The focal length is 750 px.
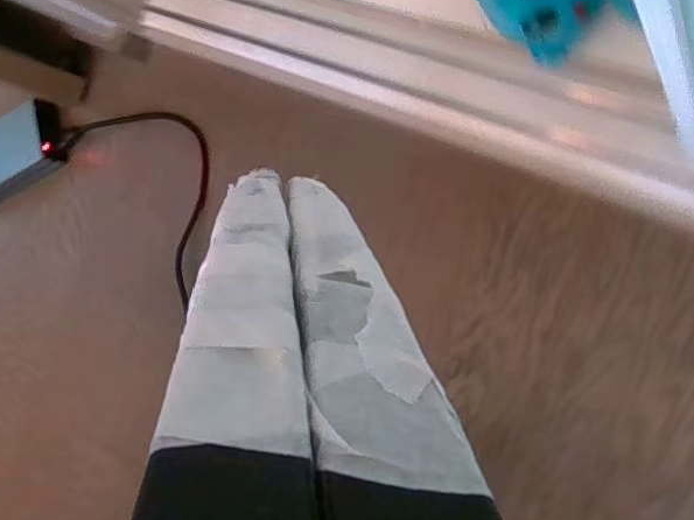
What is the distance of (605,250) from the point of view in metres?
0.802

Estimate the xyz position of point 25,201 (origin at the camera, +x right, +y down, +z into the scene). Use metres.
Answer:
(-0.522, -0.095, 1.149)

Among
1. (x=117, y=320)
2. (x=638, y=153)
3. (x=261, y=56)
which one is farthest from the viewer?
(x=117, y=320)

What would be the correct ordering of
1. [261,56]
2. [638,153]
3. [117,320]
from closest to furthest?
[638,153], [261,56], [117,320]

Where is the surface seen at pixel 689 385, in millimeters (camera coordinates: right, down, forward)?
(311, 115, 765)

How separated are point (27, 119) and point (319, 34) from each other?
0.503 meters

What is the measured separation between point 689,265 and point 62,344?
2.689 ft

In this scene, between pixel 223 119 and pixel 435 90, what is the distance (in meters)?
0.323

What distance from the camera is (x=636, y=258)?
0.791 meters

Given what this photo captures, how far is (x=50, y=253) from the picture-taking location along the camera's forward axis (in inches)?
43.93

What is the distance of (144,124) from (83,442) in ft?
1.556

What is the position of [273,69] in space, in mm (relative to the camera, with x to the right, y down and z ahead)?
(-92, -232, 907)

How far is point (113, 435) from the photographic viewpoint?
3.396ft

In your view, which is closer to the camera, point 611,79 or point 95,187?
point 611,79

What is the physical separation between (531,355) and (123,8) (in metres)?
0.655

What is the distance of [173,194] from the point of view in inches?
40.46

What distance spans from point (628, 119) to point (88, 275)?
0.741 meters

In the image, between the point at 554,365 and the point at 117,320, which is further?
the point at 117,320

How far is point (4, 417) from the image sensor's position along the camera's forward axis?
112.9 centimetres

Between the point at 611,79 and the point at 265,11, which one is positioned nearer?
the point at 611,79

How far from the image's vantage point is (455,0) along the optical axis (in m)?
0.798

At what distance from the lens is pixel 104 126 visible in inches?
42.93

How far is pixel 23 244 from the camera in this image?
1143 mm
